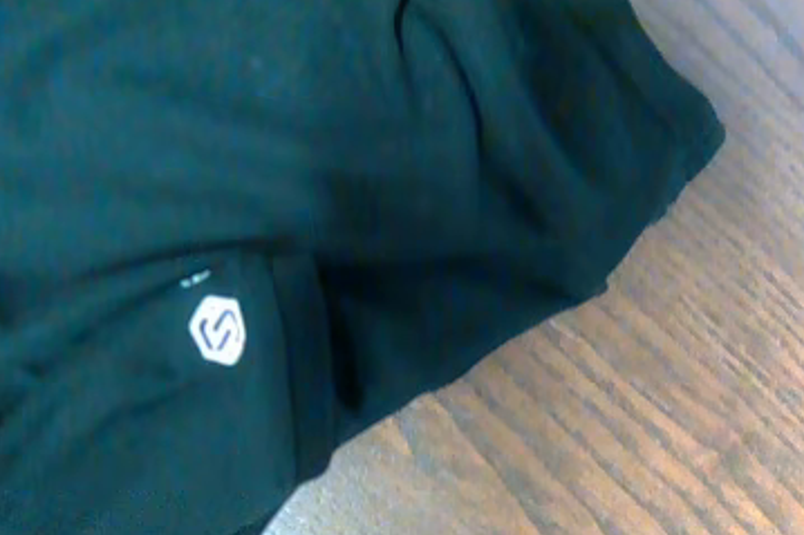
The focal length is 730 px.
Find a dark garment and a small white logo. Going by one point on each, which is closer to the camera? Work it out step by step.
Dark garment: at (19, 146), depth ≈ 23.2 cm
Small white logo: at (218, 325), depth ≈ 20.9 cm
Compare the depths: 20.9 < 23.2
Answer: small white logo
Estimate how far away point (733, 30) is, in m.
0.270
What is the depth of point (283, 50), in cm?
24.4
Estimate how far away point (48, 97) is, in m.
0.233
